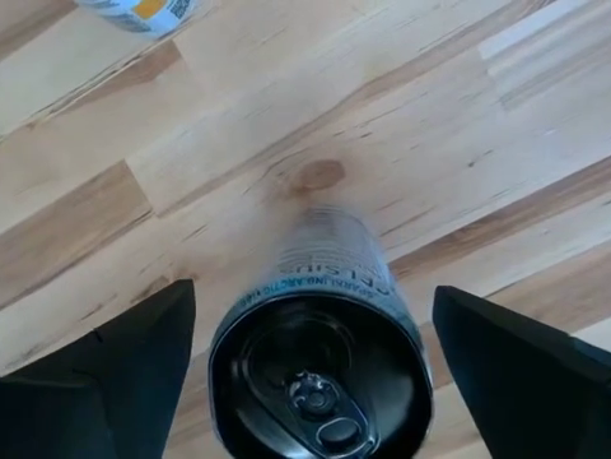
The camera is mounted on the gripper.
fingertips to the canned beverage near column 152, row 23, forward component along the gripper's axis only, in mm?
141 mm
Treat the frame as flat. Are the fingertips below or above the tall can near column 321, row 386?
above
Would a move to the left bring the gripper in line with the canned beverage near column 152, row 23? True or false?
true
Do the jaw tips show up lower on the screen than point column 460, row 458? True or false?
false
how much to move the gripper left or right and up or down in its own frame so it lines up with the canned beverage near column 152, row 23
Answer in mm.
left by 80 mm, up by 81 mm
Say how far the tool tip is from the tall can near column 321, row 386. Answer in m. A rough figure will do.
0.02 m
